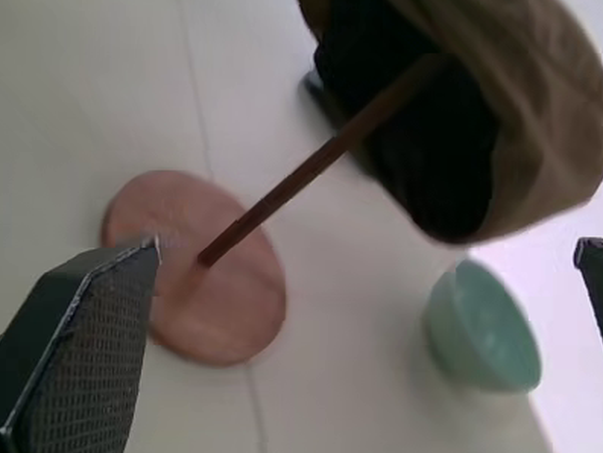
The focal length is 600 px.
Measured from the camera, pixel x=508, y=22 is 22.7cm away.
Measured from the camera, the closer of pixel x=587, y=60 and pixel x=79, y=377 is pixel x=79, y=377.
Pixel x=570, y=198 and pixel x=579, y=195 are 0.6cm apart.
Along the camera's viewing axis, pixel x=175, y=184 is 42.4cm out.
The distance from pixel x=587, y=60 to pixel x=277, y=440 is 27.7cm.
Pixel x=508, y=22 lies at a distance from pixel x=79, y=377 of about 21.1cm.
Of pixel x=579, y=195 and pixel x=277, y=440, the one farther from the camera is pixel x=277, y=440.
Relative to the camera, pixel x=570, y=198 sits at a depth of 26.3cm.
